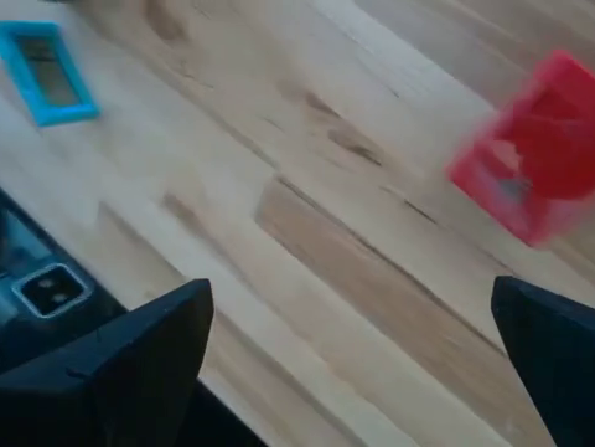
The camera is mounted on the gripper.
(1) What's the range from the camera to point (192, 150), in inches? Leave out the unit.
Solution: 10.0
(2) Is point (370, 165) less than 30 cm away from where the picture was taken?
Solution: yes
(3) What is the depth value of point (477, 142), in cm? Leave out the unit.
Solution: 14.1
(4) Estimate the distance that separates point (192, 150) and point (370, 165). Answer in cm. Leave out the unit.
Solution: 11.7
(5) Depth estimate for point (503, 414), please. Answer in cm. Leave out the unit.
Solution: 21.0
